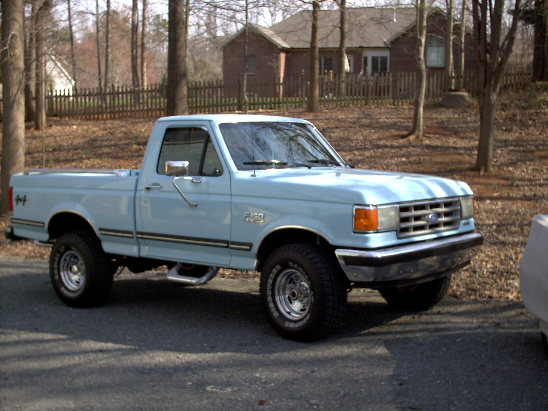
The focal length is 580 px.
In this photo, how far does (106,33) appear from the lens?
4509cm

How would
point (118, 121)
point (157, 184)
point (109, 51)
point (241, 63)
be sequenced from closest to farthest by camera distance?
point (157, 184) → point (118, 121) → point (241, 63) → point (109, 51)

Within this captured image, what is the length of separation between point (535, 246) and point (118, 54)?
74500 mm

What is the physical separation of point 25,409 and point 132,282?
4.03 metres

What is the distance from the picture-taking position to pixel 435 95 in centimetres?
2400

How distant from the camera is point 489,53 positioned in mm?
12008

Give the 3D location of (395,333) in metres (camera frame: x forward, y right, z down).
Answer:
(5.36, 1.11, 1.18)

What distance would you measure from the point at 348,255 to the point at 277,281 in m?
0.84

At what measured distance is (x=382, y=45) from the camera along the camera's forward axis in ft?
135

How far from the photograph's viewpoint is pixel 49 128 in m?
22.6

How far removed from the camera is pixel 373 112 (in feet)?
70.1

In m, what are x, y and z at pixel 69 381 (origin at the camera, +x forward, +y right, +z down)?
(4.48, -1.57, 1.35)

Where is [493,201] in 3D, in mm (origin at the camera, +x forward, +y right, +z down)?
(10727, 4027, -66)

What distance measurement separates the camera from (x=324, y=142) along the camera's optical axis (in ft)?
22.0

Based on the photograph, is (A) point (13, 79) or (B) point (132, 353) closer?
(B) point (132, 353)

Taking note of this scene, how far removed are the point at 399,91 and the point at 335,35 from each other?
20.1 m

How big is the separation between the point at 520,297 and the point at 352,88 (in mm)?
18620

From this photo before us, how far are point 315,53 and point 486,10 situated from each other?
10960mm

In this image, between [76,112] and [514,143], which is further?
[76,112]

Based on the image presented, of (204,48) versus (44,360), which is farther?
(204,48)

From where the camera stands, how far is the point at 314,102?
72.7ft

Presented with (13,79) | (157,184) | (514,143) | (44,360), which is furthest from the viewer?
(514,143)

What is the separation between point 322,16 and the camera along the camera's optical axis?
120ft
